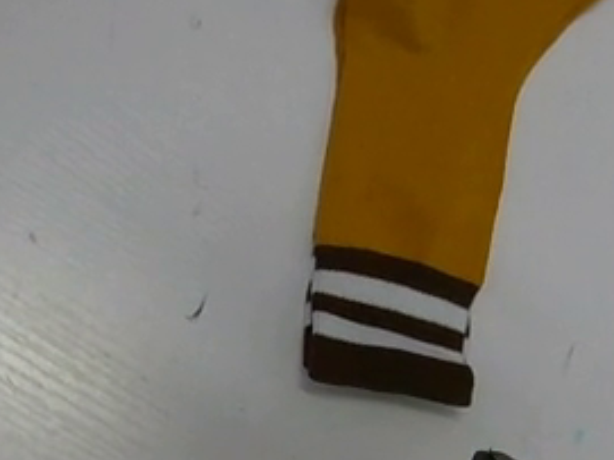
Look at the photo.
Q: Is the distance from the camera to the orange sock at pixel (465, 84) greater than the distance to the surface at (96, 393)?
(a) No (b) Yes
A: b
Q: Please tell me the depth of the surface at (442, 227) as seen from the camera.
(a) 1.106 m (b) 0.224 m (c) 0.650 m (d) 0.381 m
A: d
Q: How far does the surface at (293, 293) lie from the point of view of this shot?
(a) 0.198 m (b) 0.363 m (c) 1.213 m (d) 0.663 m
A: b
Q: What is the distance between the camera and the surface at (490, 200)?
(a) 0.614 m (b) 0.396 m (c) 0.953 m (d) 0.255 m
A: b
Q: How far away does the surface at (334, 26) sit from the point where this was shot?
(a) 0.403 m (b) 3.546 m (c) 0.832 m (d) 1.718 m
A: a
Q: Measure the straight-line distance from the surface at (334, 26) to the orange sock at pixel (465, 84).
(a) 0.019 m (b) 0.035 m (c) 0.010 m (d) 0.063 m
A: d
